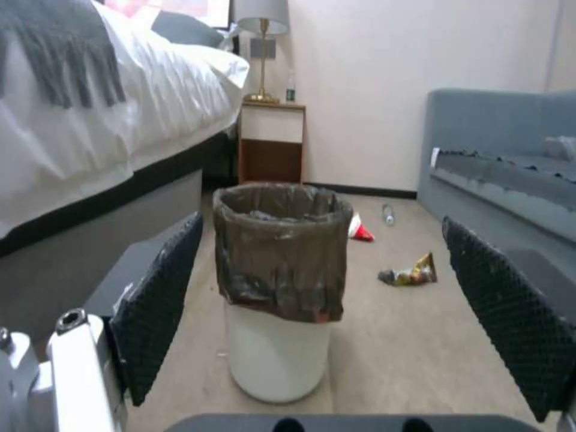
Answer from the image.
Question: Is pixel (363, 121) less than 0.9 m from the camera? Answer in JSON.
Answer: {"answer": false}

Question: How far do you reckon pixel (502, 132) is from pixel (481, 68) in m? Answer in JSON.
Answer: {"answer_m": 0.35}

Question: Depth estimate for pixel (427, 168), please. Give it in m. Answer in JSON.
Answer: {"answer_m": 1.76}

Question: If I'm looking through this camera, how far away is pixel (502, 132) in m? Answer in JSON.
Answer: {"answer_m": 1.66}

Question: What distance is pixel (353, 87) from the camera at in m? Answer in JSON.
Answer: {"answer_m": 1.84}

Question: If I'm looking through this camera, how far away is pixel (502, 72) in m? Answer in JSON.
Answer: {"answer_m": 1.80}

